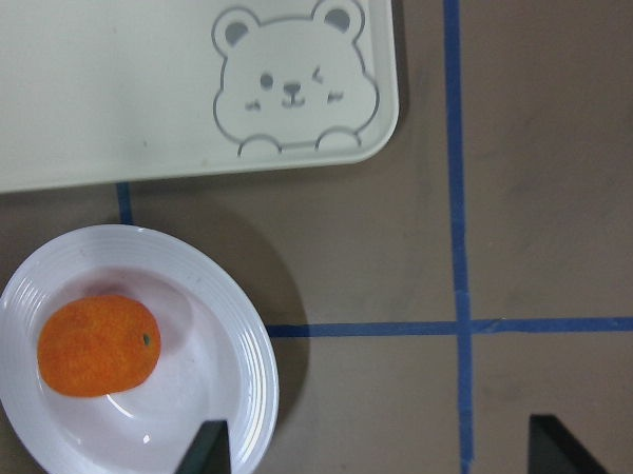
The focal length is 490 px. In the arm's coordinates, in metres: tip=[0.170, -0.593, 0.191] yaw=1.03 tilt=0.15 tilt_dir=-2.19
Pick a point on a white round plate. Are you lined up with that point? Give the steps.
White round plate: pixel (109, 447)
Where the gripper would land: (396, 305)
Error right in the image ≈ -0.226 m
Error up in the image ≈ -0.113 m
Image right, in the arm's axes = (cos(yaw), sin(yaw)) = (cos(1.03), sin(1.03)) = (0.515, 0.857)
Image up, in the arm's axes = (-sin(yaw), cos(yaw)) = (-0.857, 0.515)
Move = error right × image right + error up × image up = -0.226 × (0.515, 0.857) + (-0.113) × (-0.857, 0.515) = (-0.020, -0.252) m
New position = tip + move = (0.170, -0.593) + (-0.020, -0.252) = (0.150, -0.845) m
Length of the move = √((-0.020)² + (-0.252)²) = 0.253 m
Lined up (within 0.02 m)? 0.253 ≥ 0.02, so no
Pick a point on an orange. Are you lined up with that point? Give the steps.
Orange: pixel (99, 344)
Where the gripper would land: (396, 305)
Error right in the image ≈ -0.190 m
Error up in the image ≈ -0.014 m
Image right, in the arm's axes = (cos(yaw), sin(yaw)) = (cos(1.03), sin(1.03)) = (0.515, 0.857)
Image up, in the arm's axes = (-sin(yaw), cos(yaw)) = (-0.857, 0.515)
Move = error right × image right + error up × image up = -0.190 × (0.515, 0.857) + (-0.014) × (-0.857, 0.515) = (-0.086, -0.170) m
New position = tip + move = (0.170, -0.593) + (-0.086, -0.170) = (0.084, -0.763) m
Length of the move = √((-0.086)² + (-0.170)²) = 0.191 m
Lined up (within 0.02 m)? 0.191 ≥ 0.02, so no
